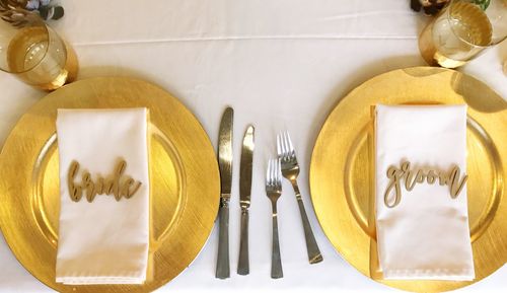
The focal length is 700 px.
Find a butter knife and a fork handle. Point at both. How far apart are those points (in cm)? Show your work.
Butter knife: at (225, 191), depth ≈ 104.5 cm
Fork handle: at (307, 229), depth ≈ 103.5 cm
Offset across the image ≈ 13.3 cm
Depth offset = 104.5 - 103.5 = 1.0 cm
Distance = sqrt(offset across the image^2 + depth offset^2) = sqrt(13.3^2 + 1.0^2) = 13.3 cm
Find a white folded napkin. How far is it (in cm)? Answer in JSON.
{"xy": [102, 218], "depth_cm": 100.0}
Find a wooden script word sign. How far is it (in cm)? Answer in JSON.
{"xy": [420, 178], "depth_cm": 100.5}
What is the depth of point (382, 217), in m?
1.002
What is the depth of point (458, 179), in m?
1.005
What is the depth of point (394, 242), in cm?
99.0
